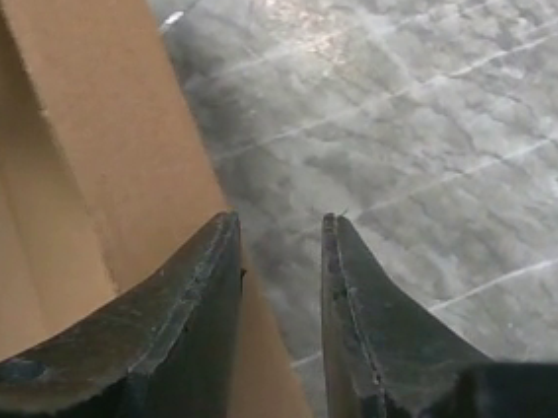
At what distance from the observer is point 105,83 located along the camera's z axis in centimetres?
14.8

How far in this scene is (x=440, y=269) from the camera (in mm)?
272

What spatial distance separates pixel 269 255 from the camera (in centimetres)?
27.9

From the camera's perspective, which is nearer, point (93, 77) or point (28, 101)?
point (93, 77)

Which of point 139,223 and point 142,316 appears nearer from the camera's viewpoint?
point 142,316

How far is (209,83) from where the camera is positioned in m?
0.281

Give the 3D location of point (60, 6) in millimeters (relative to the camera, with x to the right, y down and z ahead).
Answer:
(-42, -38, 146)

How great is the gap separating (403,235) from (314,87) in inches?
2.41

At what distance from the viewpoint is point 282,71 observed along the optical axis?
0.278 metres

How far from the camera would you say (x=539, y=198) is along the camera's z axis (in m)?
0.268

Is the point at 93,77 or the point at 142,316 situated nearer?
the point at 142,316

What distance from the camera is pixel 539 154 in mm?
268

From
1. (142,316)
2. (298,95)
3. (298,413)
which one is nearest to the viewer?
(142,316)

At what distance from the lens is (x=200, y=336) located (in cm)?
11.1

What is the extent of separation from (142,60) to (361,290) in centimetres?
7.5

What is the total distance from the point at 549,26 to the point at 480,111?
39 millimetres

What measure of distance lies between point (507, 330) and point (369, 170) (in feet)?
0.238

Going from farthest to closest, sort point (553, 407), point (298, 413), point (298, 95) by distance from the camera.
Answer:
point (298, 95)
point (298, 413)
point (553, 407)

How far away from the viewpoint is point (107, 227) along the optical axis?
143 millimetres

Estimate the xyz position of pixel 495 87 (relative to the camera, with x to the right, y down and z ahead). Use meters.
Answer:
(0.077, -0.043, 0.270)

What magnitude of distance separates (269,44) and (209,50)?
2.2cm

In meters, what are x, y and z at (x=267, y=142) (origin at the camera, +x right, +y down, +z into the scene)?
(-0.004, -0.024, 0.279)

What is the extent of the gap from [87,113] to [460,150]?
161mm
